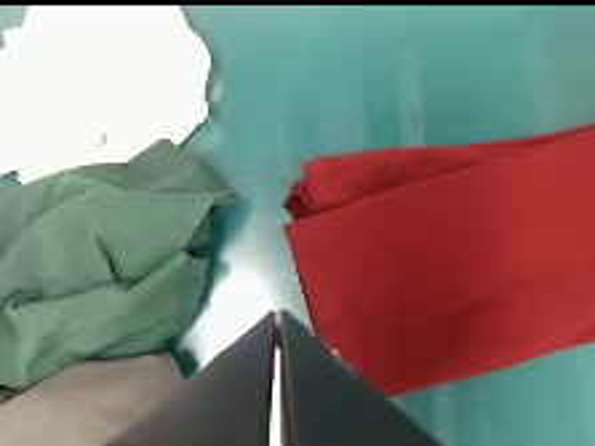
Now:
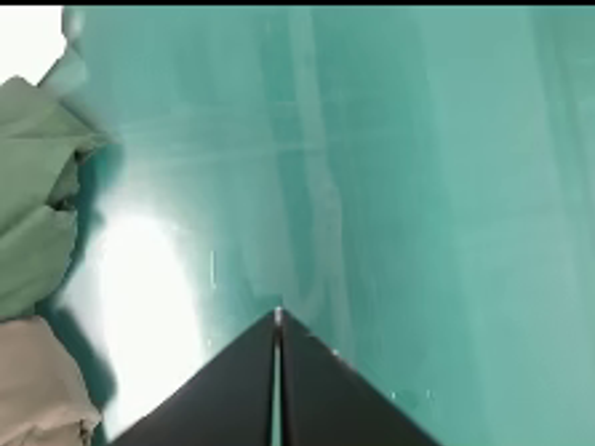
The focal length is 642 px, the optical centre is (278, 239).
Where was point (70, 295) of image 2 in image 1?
[195, 335]
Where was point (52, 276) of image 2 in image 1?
[181, 316]
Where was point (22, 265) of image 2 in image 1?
[158, 305]
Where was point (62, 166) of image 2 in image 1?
[201, 218]
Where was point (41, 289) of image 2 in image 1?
[171, 328]
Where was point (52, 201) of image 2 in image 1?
[189, 249]
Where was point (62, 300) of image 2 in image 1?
[188, 339]
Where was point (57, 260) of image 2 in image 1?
[187, 302]
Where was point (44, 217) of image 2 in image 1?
[181, 263]
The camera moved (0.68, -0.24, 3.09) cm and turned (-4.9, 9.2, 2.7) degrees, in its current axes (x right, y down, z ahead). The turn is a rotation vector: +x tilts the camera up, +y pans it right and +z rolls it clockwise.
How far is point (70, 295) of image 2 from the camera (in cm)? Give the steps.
Same point in image 1: (195, 335)
Lens distortion: small
With the camera's turn undone = (195, 335) rotated by (4.9, -9.2, -2.7) degrees = (92, 288)
Parallax in x = 92 − 70 = 22 px
Pixels from centre = 92 − 278 = -186 px
Depth = (focal length × move right − pixels from centre × move ahead) / parallax = (642 × 0.68 − (-186) × 3.09) / 22 = (436.56 − (-574.74)) / 22 = 1011.3 / 22 = 46.0 cm
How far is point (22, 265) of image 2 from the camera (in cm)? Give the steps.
Same point in image 1: (158, 305)
Lens distortion: small
With the camera's turn undone = (158, 305) rotated by (4.9, -9.2, -2.7) degrees = (50, 260)
Parallax in x = 50 − 22 = 28 px
Pixels from centre = 50 − 278 = -228 px
Depth = (focal length × move right − pixels from centre × move ahead) / parallax = (642 × 0.68 − (-228) × 3.09) / 28 = (436.56 − (-704.52)) / 28 = 1141.08 / 28 = 40.8 cm
